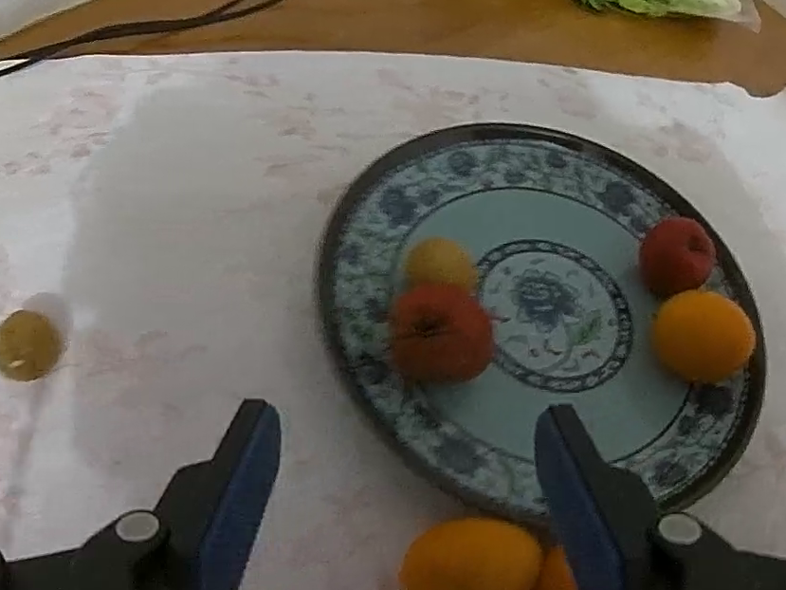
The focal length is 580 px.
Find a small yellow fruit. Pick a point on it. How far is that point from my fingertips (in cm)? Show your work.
Where the fingertips would meet: at (401, 417), depth ≈ 13.1 cm
Small yellow fruit: at (440, 263), depth ≈ 19.3 cm
Ahead = object depth − fingertip depth = 19.3 − 13.1 = 6.2 cm
Right of the fingertips ≈ 1.3 cm
Down from the fingertips ≈ -3.6 cm
Distance = √(ahead² + right² + down²) = √(6.2² + 1.3² + (-3.6)²) = 7.3 cm
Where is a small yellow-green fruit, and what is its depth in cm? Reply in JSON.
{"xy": [27, 345], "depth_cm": 16.0}
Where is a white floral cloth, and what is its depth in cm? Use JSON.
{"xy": [49, 206], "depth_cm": 21.6}
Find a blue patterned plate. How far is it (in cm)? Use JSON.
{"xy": [495, 452], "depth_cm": 17.3}
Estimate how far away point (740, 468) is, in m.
0.185
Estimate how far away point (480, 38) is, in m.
0.347
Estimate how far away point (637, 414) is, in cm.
18.9
